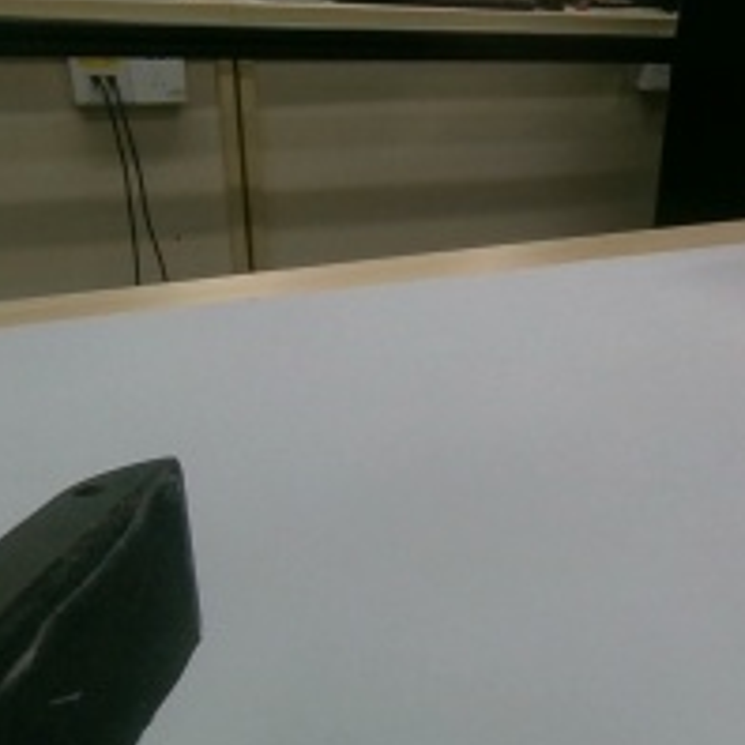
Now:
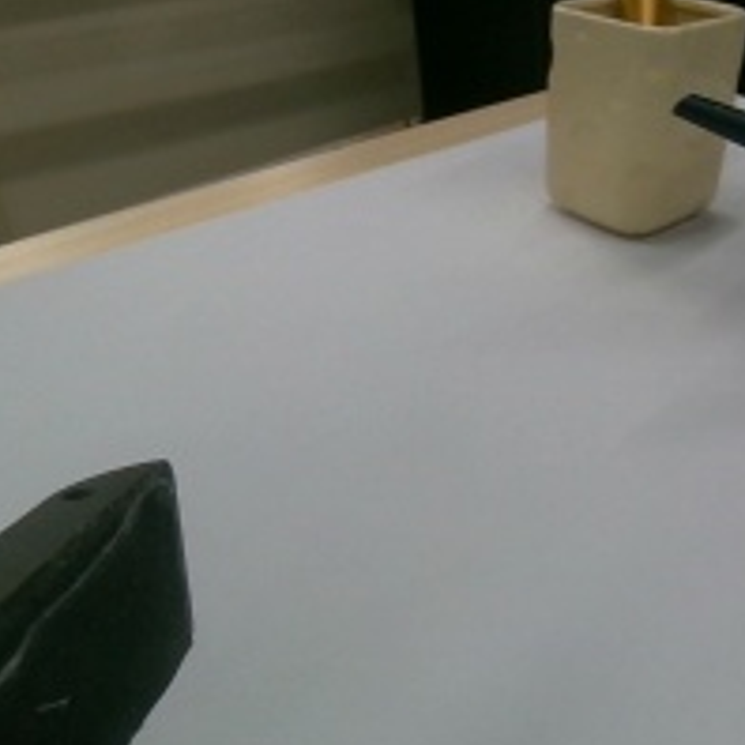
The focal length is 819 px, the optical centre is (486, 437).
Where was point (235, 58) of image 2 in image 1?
[491, 155]
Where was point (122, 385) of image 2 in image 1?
[416, 388]
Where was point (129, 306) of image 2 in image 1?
[423, 328]
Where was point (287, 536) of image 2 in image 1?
[555, 534]
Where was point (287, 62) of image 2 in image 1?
[536, 164]
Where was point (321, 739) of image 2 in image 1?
[580, 702]
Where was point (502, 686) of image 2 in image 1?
out of view
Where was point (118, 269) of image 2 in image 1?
[414, 298]
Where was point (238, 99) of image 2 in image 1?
[486, 191]
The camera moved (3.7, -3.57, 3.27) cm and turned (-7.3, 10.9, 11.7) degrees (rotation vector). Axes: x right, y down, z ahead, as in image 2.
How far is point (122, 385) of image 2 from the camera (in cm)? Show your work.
In image 1: (416, 388)
Lens distortion: small
With the camera's turn undone = (416, 388) rotated by (7.3, -10.9, -11.7) degrees = (233, 311)
Shift in x = 233 - 122 = 111 px
Pixels from centre = 233 - 486 = -253 px
Depth = (focal length · move right - pixels from centre · move ahead) / shift = (819 · 3.7 - (-253) · 3.27) / 111 = (3030.3 - (-827.31)) / 111 = 3857.61 / 111 = 34.8 cm
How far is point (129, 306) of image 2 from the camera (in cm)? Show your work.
In image 1: (423, 328)
Lens distortion: small
With the camera's turn undone = (423, 328) rotated by (7.3, -10.9, -11.7) degrees = (226, 246)
Shift in x = 226 - 129 = 97 px
Pixels from centre = 226 - 486 = -260 px
Depth = (focal length · move right - pixels from centre · move ahead) / shift = (819 · 3.7 - (-260) · 3.27) / 97 = (3030.3 - (-850.2)) / 97 = 3880.5 / 97 = 40.0 cm
